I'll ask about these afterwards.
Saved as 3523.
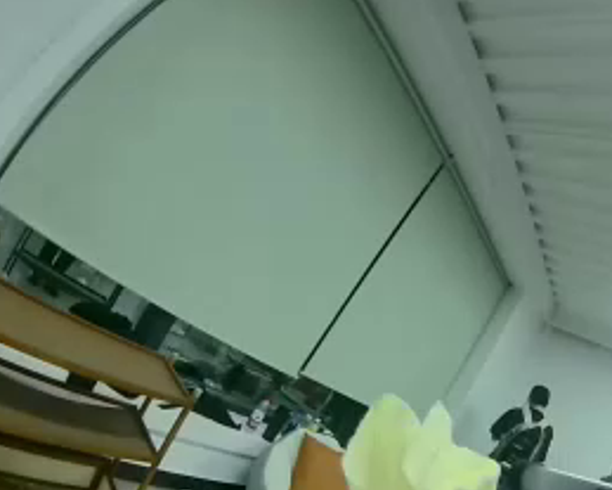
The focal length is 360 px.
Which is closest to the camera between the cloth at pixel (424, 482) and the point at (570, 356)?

the cloth at pixel (424, 482)

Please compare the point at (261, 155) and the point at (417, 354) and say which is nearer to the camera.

the point at (261, 155)

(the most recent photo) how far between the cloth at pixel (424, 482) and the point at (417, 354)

about 2.90 meters

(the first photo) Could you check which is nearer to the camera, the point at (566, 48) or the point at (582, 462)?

the point at (566, 48)

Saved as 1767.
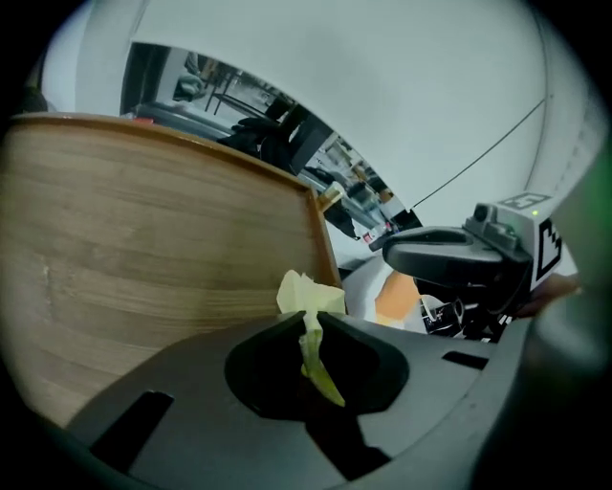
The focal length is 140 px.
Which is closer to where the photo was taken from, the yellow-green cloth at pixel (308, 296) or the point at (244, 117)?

the yellow-green cloth at pixel (308, 296)

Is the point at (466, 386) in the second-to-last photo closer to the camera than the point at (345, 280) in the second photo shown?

no

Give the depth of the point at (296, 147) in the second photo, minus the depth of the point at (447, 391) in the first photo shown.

-2.55 meters

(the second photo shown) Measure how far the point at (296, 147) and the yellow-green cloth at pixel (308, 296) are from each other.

about 0.69 meters

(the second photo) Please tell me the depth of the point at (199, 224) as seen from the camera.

about 0.11 meters

